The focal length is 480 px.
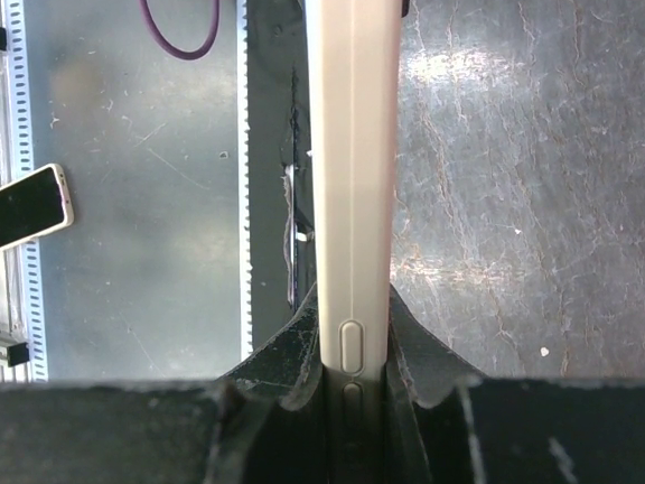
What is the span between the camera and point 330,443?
0.095 metres

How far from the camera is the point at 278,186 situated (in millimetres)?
476

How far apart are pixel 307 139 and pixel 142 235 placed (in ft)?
0.806

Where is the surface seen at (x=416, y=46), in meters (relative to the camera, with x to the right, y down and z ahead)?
(0.079, -0.164, 0.395)

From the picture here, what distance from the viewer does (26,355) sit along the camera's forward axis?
0.718 metres

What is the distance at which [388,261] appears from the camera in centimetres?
7.7

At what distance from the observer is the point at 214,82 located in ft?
1.642

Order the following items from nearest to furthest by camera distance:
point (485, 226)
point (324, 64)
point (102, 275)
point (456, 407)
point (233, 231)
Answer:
point (456, 407), point (324, 64), point (485, 226), point (233, 231), point (102, 275)

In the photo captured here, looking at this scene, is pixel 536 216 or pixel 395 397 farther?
pixel 536 216

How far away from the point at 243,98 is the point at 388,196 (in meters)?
0.444

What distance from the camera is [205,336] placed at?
550 mm

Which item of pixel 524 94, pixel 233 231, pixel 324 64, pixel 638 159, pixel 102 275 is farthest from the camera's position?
pixel 102 275

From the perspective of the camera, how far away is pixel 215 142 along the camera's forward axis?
51.0 cm

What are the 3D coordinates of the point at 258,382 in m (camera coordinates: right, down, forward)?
(-0.010, 0.022, 0.077)

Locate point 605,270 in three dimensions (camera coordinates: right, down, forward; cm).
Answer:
(21.2, 2.1, 34.4)

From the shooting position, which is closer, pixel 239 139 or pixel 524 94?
pixel 524 94

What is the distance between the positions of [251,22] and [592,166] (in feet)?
1.103

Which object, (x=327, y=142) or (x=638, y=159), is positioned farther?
(x=638, y=159)

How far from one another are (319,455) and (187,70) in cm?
50.4

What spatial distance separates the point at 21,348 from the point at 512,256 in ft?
2.231

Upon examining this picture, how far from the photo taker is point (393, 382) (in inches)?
3.08

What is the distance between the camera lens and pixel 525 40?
0.352 meters

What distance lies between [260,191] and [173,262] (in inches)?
5.87
